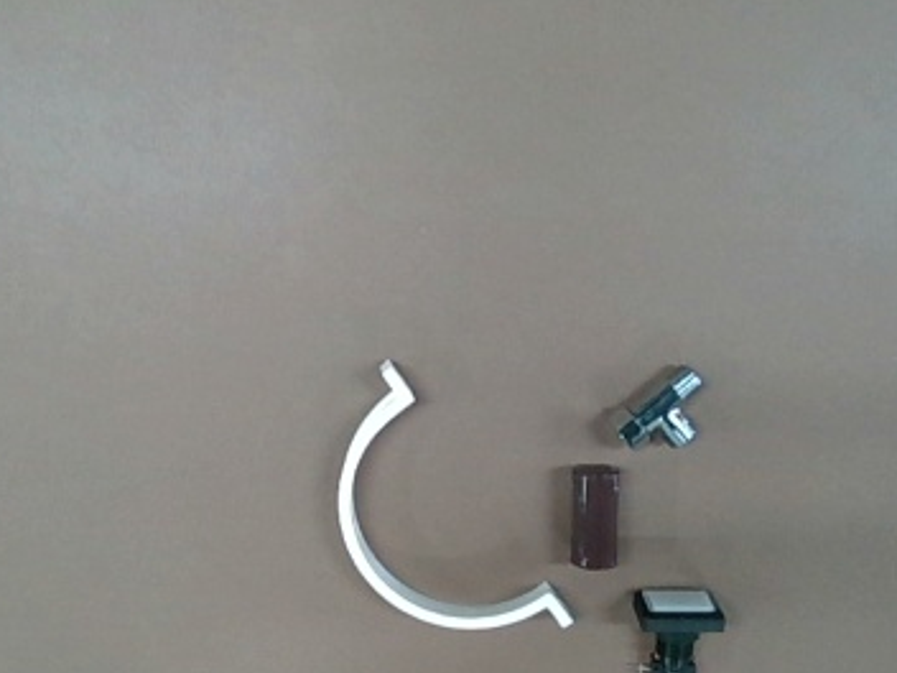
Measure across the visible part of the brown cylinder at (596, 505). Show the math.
True size ≈ 6.4 cm
Opposite edges: (596, 465), (596, 569)
Size in the image = 569 - 465 = 104 px
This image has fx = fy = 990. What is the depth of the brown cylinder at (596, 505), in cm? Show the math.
Distance from the camera = focal length · true size / size in the image = 990 · 6.4 / 104 = 60.9 cm
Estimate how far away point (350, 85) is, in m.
0.591
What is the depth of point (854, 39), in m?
0.575
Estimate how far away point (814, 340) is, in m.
0.603
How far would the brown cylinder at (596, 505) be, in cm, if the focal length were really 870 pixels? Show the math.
Distance from the camera = focal length · true size / size in the image = 870 · 6.4 / 104 = 53.5 cm
